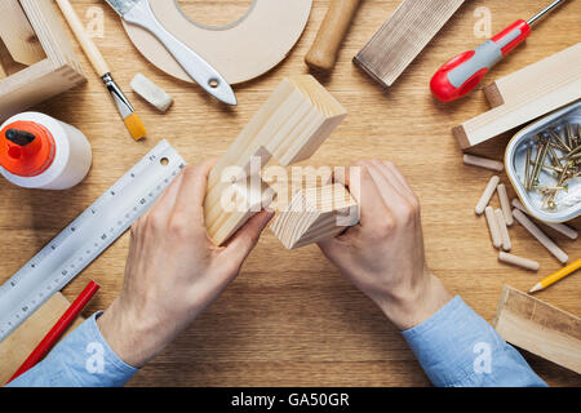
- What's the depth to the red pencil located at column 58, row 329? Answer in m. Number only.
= 0.530
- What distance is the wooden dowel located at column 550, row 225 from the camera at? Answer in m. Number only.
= 0.560
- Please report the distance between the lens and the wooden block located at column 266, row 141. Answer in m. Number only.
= 0.381
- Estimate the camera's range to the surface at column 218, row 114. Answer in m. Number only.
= 0.557
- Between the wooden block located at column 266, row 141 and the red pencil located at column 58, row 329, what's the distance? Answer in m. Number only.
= 0.302
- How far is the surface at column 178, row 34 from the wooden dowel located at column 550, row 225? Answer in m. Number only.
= 0.420
